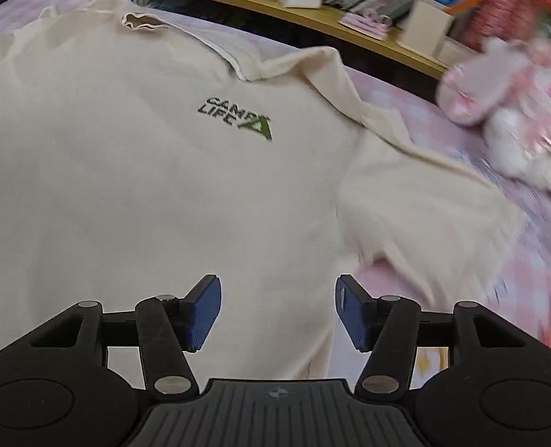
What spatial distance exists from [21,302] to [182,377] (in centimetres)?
20.6

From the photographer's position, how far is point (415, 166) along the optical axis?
332 millimetres

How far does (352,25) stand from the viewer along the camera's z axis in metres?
0.413

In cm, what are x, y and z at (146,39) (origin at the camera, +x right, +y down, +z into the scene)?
(-16.3, -22.9, 37.9)

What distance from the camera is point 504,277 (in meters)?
0.276

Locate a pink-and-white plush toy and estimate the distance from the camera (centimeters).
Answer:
(534, 120), 30.4 centimeters

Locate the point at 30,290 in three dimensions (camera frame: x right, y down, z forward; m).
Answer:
(-0.168, 0.049, 0.198)

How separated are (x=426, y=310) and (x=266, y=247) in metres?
0.133

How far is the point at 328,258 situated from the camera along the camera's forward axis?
25.6 centimetres

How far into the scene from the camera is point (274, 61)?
1.151 ft

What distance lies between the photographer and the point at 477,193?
1.083 ft

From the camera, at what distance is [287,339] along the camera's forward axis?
0.212m

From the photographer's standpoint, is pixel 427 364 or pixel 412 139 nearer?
pixel 427 364

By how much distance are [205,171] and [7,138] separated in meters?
0.208

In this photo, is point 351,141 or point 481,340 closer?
point 481,340

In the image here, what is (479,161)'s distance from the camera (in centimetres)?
36.3

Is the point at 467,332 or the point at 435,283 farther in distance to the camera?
the point at 435,283

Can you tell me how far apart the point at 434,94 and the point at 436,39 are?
0.272 feet
